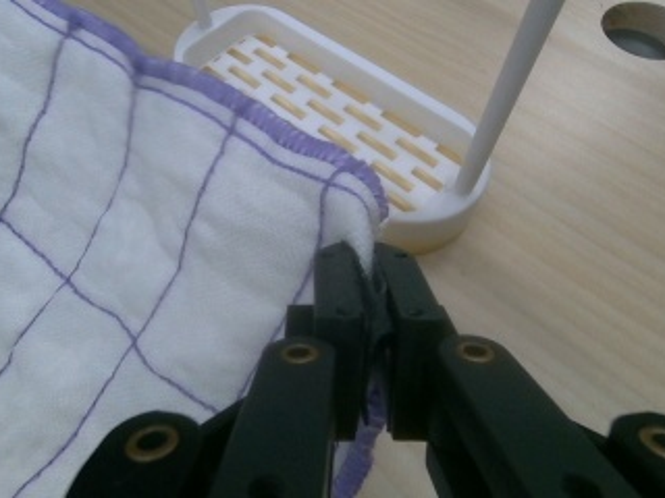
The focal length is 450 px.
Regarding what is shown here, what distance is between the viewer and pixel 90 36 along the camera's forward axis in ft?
0.556

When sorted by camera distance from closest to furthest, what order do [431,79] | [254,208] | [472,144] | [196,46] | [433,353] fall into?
[433,353] → [254,208] → [472,144] → [196,46] → [431,79]

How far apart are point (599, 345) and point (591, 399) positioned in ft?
0.071

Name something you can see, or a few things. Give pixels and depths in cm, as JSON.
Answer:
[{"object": "cloth", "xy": [86, 239], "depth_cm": 17.6}]

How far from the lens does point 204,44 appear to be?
0.225 meters

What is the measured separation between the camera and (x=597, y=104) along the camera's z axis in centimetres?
23.3

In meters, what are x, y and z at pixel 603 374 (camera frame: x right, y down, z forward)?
(0.101, 0.047, 0.170)

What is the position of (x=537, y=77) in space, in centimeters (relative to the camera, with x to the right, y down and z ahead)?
(10.9, -9.1, 24.3)

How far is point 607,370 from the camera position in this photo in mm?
171

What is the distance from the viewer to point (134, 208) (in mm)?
171

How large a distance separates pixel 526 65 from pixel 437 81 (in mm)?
122

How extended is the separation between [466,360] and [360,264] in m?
0.040

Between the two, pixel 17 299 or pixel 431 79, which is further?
pixel 431 79

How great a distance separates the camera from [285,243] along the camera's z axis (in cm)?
13.2

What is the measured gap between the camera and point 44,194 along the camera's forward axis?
179mm

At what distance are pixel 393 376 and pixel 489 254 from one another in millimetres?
130

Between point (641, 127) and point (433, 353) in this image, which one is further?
point (641, 127)

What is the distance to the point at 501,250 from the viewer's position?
0.640 ft
